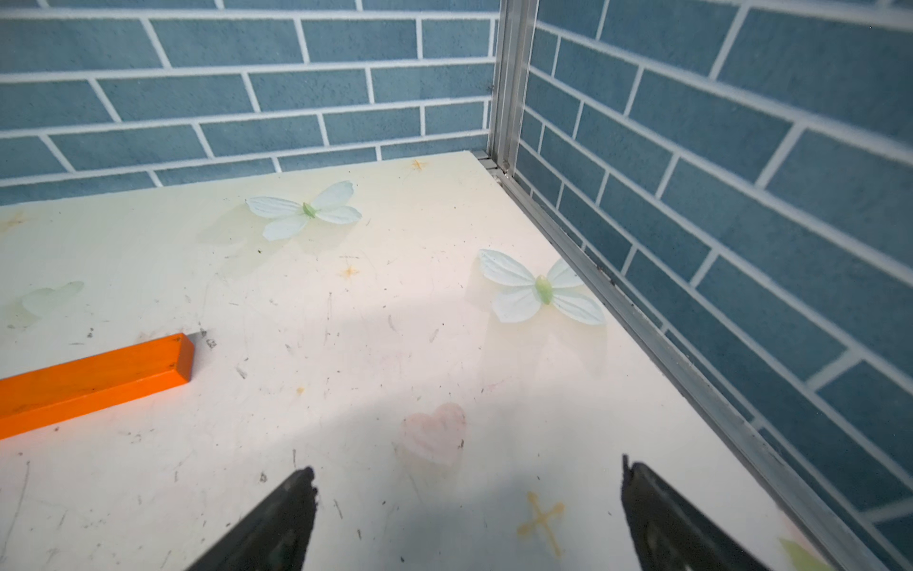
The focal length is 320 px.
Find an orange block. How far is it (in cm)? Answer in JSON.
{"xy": [93, 381], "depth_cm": 17.8}
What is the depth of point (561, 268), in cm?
28.4
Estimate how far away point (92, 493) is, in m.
0.153
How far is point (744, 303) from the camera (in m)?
0.225
